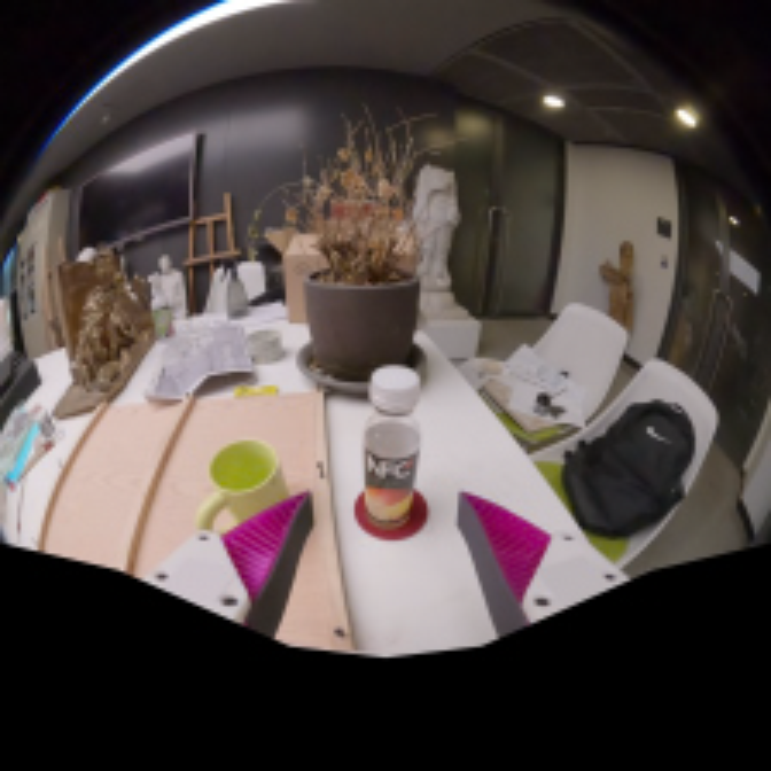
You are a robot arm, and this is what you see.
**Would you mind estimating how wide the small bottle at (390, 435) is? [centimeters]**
It's about 4.7 cm across.

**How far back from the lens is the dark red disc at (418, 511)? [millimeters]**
346 mm, roughly.

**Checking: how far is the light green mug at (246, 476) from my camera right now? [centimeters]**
I'd say 31.7 cm.

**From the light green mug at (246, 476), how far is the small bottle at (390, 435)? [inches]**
Best guess: 7.5 in.

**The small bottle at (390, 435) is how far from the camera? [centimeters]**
It's about 25.8 cm away.

